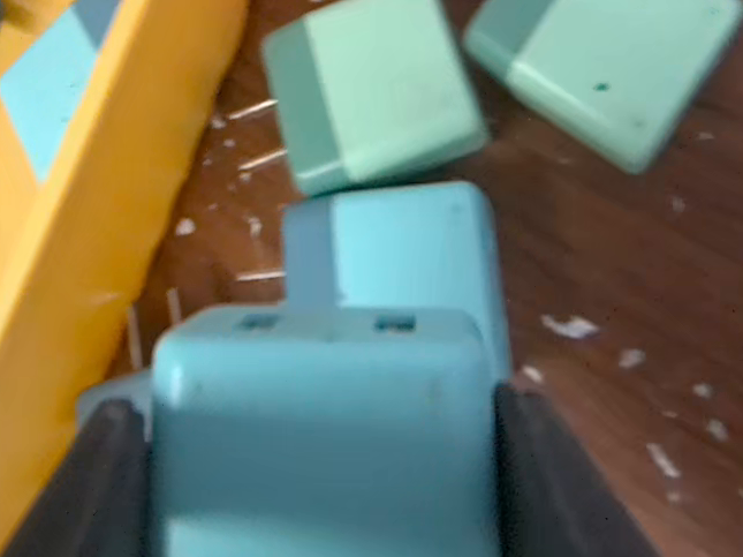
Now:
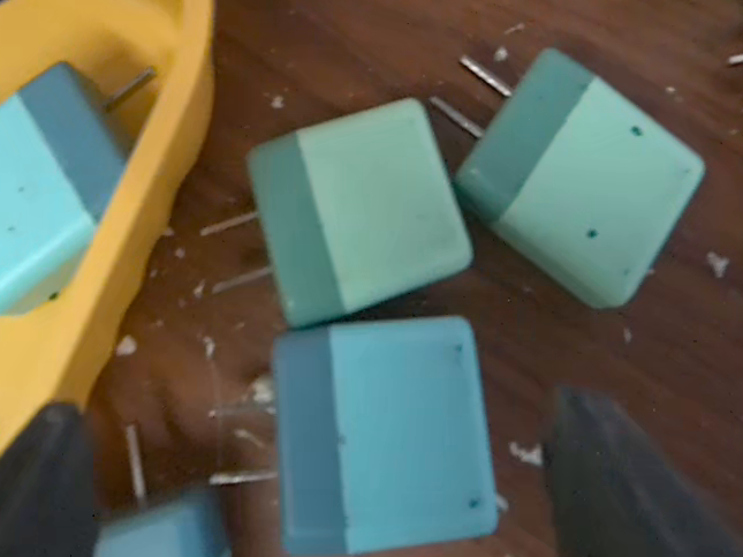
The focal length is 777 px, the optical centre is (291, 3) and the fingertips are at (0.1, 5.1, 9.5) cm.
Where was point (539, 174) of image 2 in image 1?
[544, 29]
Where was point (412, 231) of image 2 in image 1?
[412, 97]
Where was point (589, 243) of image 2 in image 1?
[599, 97]
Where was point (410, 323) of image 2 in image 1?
[414, 189]
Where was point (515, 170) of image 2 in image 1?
[518, 28]
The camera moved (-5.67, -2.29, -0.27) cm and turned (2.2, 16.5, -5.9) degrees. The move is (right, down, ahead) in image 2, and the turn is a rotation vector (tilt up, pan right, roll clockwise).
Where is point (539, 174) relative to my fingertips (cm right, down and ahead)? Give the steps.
Same point in image 1: (544, 29)
Lens distortion: small
With the camera's turn undone = (544, 29) rotated by (-2.2, -16.5, 5.9) degrees = (307, 71)
Disparity in x = 307 - 539 = -232 px
Pixels from centre = 307 - 291 = 16 px
Depth = (focal length × move right - pixels from centre × move ahead) / disparity = (777 × (-5.67) - 16 × (-0.27)) / (-232) = (-4405.59 - (-4.32)) / (-232) = -4401.27 / (-232) = 19.0 cm
Right of the camera ≈ 6.0 cm
Down from the camera ≈ 3.9 cm
Offset = (right, down, depth) - fingertips = (6.0, 3.9, 19.0) - (0.1, 5.1, 9.5) = (5.9, -1.2, 9.5) cm
Is that point where the fingertips would close? no
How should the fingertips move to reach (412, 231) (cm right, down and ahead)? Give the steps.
Same point in image 1: (412, 97)
Lens distortion: small
With the camera's turn undone = (412, 97) rotated by (-2.2, -16.5, 5.9) degrees = (175, 128)
Disparity in x = 175 - 412 = -237 px
Pixels from centre = 175 - 291 = -116 px
Depth = (focal length × move right - pixels from centre × move ahead) / disparity = (777 × (-5.67) - (-116) × (-0.27)) / (-237) = (-4405.59 - 31.32) / (-237) = -4436.91 / (-237) = 18.7 cm
Right of the camera ≈ 2.9 cm
Down from the camera ≈ 5.1 cm
Offset = (right, down, depth) - fingertips = (2.9, 5.1, 18.7) - (0.1, 5.1, 9.5) = (2.8, 0.0, 9.2) cm
Is that point where the fingertips would close? no
